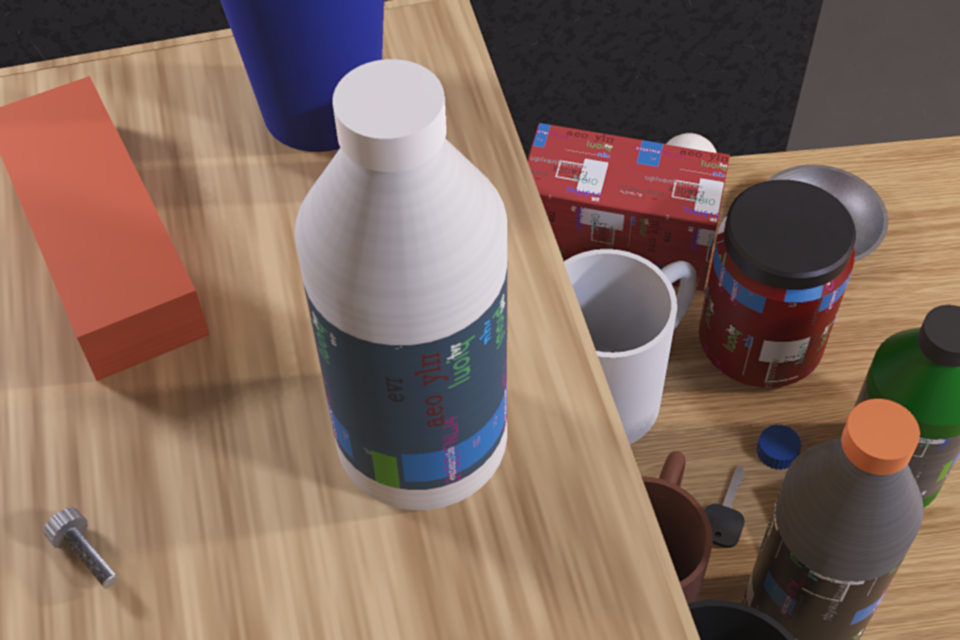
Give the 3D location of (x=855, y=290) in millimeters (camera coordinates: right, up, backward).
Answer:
(244, 19, -863)

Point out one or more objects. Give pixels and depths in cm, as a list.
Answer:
- box (629, 196): 82.3 cm
- bottle (407, 294): 38.0 cm

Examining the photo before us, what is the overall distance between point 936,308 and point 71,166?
16.78 inches

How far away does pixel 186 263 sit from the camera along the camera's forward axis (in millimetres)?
549

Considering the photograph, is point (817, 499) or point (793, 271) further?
point (793, 271)

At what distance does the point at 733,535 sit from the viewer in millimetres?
757

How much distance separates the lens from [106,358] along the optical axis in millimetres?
508

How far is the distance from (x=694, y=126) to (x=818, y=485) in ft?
2.728

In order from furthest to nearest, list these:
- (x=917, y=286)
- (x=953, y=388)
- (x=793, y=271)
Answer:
(x=917, y=286)
(x=793, y=271)
(x=953, y=388)

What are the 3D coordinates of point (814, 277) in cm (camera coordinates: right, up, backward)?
(18.4, 2.3, -73.0)

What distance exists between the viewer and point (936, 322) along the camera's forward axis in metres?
0.673

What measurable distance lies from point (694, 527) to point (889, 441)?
0.153 meters

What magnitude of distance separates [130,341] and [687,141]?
1.591ft

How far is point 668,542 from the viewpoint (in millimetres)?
726

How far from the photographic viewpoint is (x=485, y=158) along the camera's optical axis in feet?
1.906

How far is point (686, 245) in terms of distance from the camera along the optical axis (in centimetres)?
83.1

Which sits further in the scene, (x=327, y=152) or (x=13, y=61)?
(x=13, y=61)

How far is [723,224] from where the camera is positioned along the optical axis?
2.537 ft
